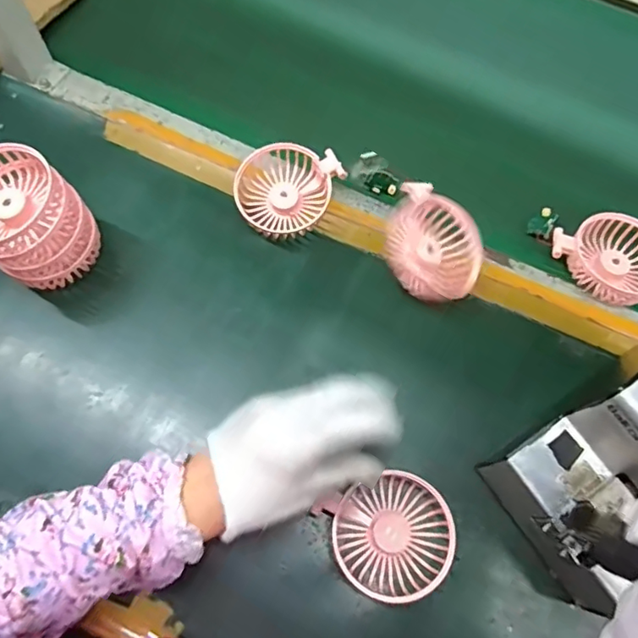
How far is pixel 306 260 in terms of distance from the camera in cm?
51.7

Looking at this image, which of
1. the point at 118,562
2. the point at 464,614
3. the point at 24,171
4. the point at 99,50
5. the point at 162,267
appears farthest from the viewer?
the point at 99,50

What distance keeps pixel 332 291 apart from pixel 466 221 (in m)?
0.14

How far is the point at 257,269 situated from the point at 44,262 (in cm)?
18.3

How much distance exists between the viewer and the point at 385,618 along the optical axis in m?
0.41

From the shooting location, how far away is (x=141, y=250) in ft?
1.75

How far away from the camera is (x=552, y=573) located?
0.42 meters

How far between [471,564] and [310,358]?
0.21 metres

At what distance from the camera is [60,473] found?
1.431ft

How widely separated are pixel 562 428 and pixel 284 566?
232 mm

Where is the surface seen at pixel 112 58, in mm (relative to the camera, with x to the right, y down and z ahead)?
(-234, -294, 612)

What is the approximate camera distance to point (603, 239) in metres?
0.51

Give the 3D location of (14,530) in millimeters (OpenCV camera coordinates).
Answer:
(-189, 131, 336)

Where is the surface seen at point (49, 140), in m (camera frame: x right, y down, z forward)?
(-0.278, -0.183, 0.558)

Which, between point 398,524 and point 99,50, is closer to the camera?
point 398,524

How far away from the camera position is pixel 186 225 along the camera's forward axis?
544 mm

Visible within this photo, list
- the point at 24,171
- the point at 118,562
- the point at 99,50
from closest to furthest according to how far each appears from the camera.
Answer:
the point at 118,562
the point at 24,171
the point at 99,50

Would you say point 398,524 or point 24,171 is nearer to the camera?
point 398,524

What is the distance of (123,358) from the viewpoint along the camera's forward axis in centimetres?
48.3

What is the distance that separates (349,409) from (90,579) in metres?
0.19

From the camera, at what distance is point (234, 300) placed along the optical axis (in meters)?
0.51

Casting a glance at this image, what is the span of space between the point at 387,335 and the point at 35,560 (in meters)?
0.31
